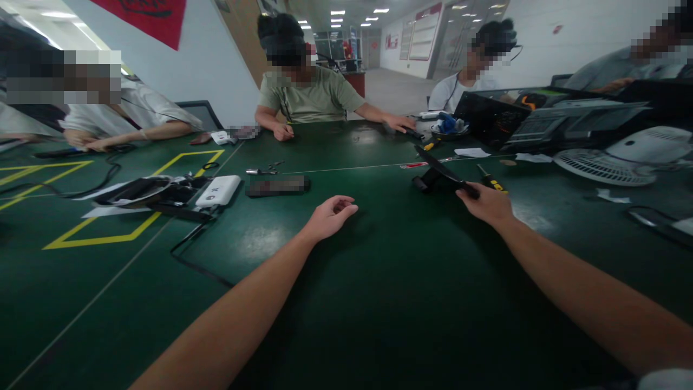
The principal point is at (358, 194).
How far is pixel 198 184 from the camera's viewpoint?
56.4 cm

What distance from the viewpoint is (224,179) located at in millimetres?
530

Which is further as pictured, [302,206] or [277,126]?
[277,126]

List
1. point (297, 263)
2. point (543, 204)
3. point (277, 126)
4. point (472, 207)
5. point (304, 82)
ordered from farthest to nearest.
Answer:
point (304, 82) → point (277, 126) → point (543, 204) → point (472, 207) → point (297, 263)

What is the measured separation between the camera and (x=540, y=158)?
61.0cm

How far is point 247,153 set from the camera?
72.9cm

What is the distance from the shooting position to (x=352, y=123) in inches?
39.54

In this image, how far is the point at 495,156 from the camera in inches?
24.89

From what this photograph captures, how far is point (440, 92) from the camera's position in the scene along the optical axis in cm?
120.1

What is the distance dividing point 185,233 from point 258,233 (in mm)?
174

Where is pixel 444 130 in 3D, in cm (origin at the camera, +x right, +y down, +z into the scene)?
(36.6, -35.9, 71.5)

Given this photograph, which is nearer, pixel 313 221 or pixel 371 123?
pixel 313 221

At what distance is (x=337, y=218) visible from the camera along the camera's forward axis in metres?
0.332

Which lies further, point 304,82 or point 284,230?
point 304,82

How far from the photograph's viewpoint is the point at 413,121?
80.9 centimetres

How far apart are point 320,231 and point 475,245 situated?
316 millimetres

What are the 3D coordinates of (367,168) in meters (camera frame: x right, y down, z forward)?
(0.030, -0.120, 0.590)

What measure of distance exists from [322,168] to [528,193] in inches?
24.84

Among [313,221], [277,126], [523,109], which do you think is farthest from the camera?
[277,126]

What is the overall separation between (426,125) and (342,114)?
0.552 metres

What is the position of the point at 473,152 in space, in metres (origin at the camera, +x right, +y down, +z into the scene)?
(0.449, -0.214, 0.657)

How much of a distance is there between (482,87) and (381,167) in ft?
4.328

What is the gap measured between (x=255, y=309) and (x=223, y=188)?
0.428m
